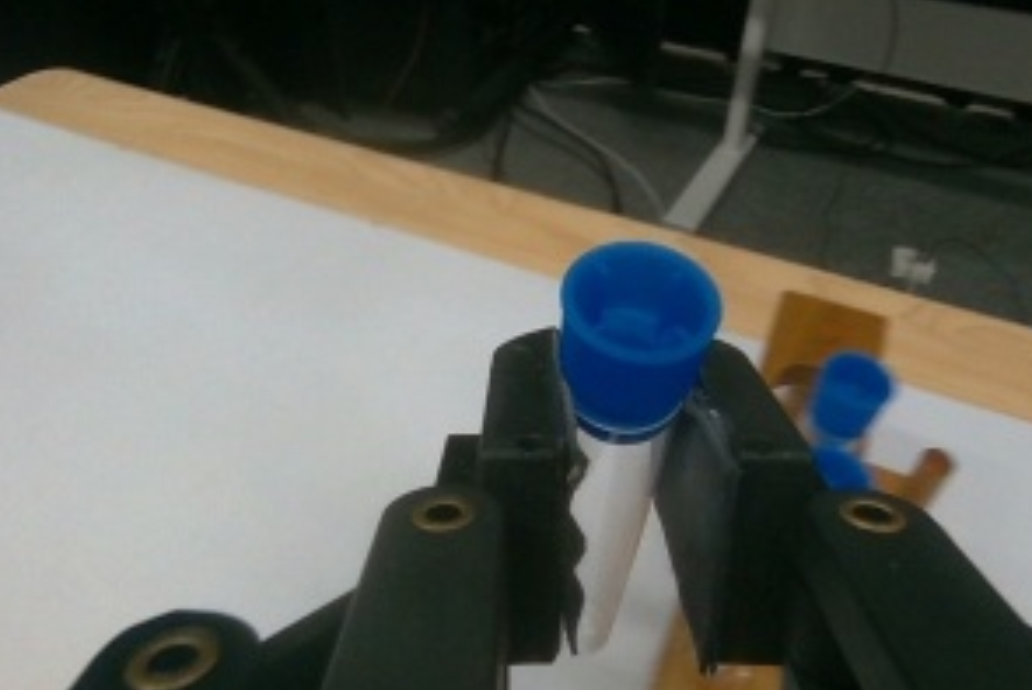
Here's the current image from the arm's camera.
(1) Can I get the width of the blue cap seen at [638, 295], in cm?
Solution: 1.3 centimeters
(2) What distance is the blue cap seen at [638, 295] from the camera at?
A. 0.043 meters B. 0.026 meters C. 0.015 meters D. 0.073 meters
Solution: D.
